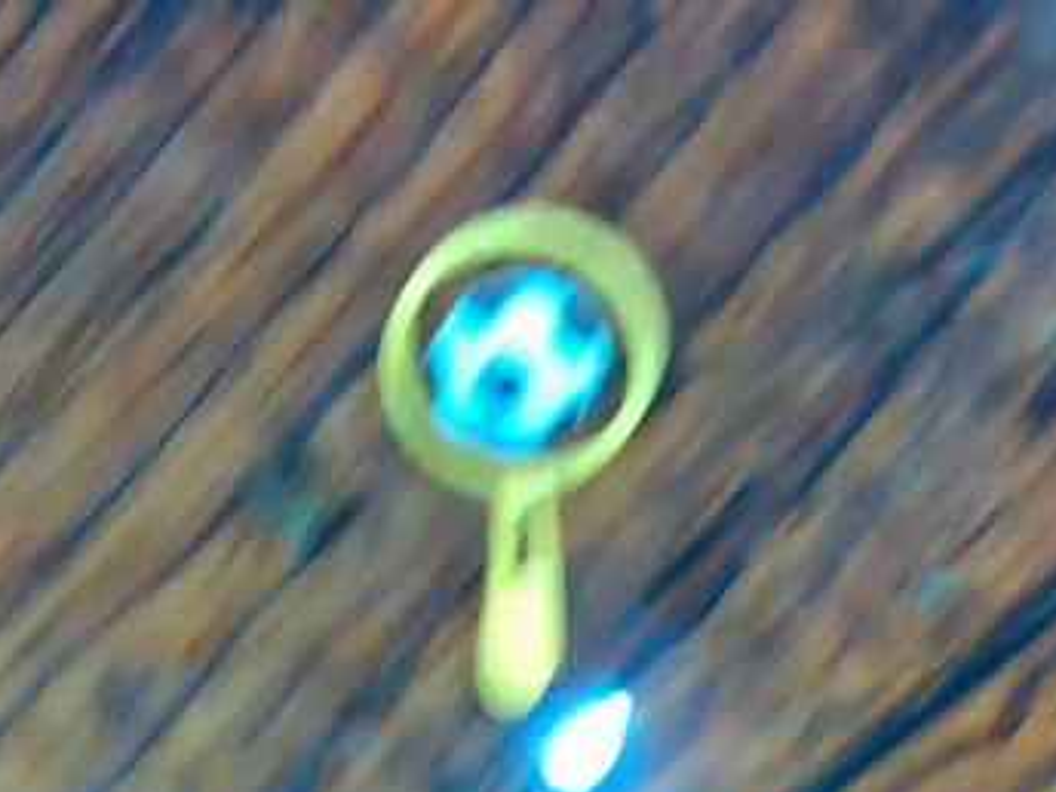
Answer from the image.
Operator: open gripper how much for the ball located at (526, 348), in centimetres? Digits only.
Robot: 3.8
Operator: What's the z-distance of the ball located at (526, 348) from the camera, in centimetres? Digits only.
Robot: 30.8
